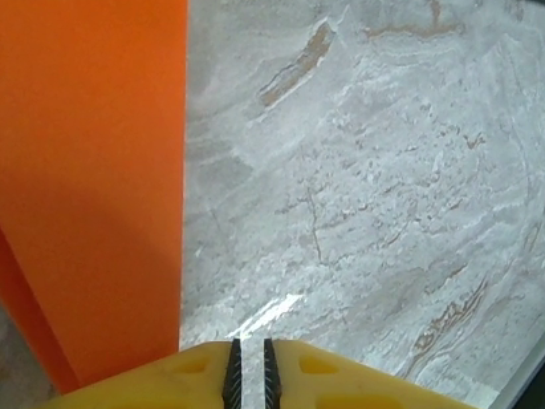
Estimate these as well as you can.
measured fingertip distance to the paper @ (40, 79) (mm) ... 60
